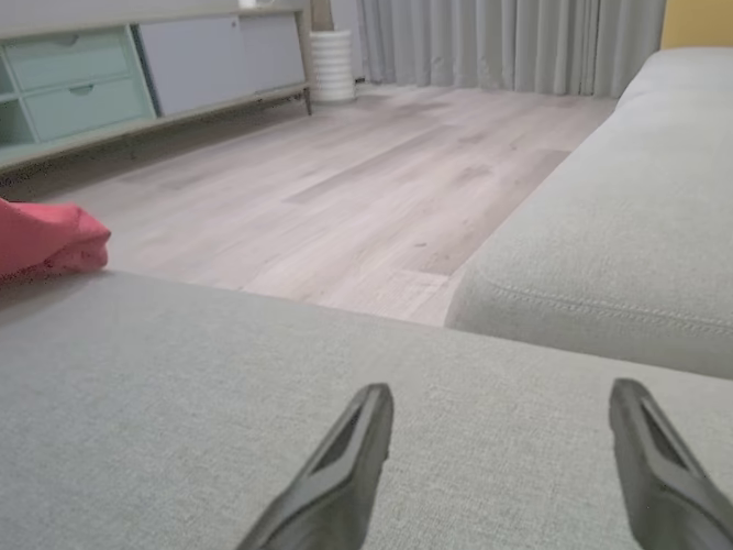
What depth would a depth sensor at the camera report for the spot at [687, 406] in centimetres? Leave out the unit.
26

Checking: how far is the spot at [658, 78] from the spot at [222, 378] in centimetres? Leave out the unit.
161

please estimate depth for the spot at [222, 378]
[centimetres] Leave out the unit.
32

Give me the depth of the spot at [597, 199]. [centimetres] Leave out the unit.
58

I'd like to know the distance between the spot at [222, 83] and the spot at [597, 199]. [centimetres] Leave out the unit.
230

